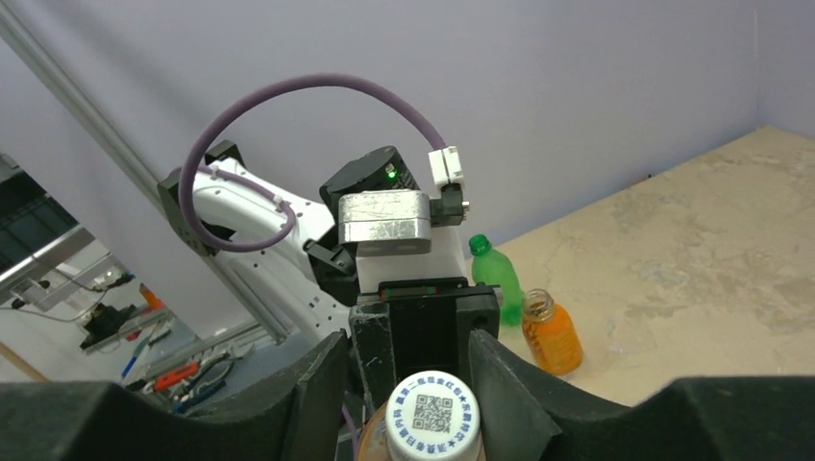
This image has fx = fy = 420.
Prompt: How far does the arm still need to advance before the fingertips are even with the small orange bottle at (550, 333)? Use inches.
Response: 8.3 in

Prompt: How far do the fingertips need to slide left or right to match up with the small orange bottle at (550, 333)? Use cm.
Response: 17.0 cm to the right

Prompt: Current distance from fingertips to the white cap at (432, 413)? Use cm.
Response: 3.0 cm

